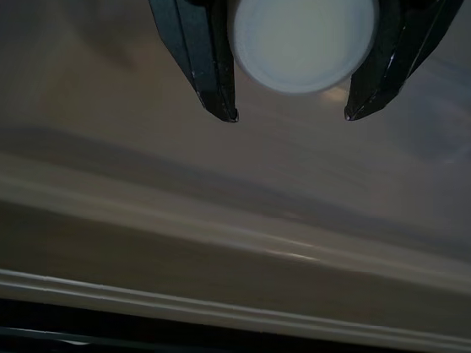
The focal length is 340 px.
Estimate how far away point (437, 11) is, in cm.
6.5
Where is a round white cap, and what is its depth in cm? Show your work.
Location: (304, 28)
Edges: (229, 21), (378, 21)
Span in pixels = 378 - 229 = 149 px
Physical span ≈ 3.3 cm
Depth = focal length × physical span / span in pixels = 340 × 3.3 / 149 = 7.5 cm
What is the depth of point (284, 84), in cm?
8.2
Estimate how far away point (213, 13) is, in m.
0.068
